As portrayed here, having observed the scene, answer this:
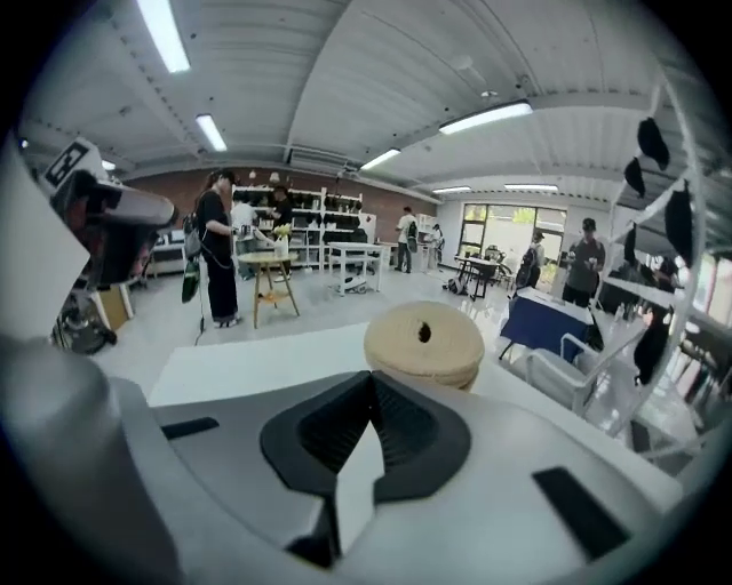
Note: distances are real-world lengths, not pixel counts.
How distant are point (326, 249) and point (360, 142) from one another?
2.552 meters

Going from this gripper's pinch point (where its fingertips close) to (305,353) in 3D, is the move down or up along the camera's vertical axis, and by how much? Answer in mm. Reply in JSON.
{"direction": "down", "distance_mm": 68}

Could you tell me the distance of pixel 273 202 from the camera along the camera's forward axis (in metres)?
3.222

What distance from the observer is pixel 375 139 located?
2.684 m

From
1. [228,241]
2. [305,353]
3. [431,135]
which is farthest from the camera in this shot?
[431,135]

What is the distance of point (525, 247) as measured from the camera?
3.699 m

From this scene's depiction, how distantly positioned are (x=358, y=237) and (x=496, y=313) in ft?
11.245

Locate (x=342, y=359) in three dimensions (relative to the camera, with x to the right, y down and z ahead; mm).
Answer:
(-55, 128, 301)

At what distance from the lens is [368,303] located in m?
2.439

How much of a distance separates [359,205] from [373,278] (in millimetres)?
1973

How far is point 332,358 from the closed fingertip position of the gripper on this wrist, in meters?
0.219

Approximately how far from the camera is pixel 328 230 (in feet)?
13.231

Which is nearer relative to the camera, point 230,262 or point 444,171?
point 230,262

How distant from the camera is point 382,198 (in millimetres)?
4679

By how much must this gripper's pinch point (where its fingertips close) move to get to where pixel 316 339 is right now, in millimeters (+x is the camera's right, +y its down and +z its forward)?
(-111, 53, 237)

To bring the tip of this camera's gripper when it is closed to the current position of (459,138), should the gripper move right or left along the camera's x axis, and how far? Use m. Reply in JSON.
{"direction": "right", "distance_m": 1.484}

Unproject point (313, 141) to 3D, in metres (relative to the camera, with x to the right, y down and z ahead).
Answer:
(-1.172, -2.983, 2.722)

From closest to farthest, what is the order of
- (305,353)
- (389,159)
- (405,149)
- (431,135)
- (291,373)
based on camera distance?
(291,373), (305,353), (431,135), (405,149), (389,159)

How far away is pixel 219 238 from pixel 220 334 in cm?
93.3

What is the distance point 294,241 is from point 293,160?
1.866m

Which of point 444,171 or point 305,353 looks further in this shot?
point 444,171

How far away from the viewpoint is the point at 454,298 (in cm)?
289.8

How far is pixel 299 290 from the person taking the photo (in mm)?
2656

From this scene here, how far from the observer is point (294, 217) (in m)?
3.529

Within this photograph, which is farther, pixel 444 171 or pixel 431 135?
pixel 444 171

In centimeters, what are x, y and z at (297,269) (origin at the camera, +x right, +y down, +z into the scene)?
(-178.3, -49.4, 392.2)

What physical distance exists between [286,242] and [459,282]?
289.2 centimetres
